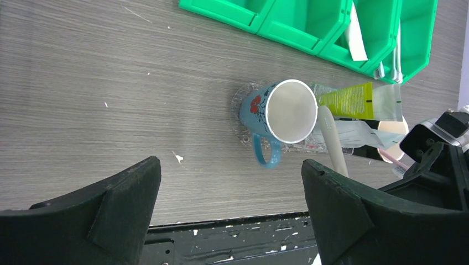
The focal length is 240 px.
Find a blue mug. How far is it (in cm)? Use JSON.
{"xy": [279, 109], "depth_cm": 38.0}
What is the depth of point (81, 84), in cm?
29.9
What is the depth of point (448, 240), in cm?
5.1
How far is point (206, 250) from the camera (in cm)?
38.0
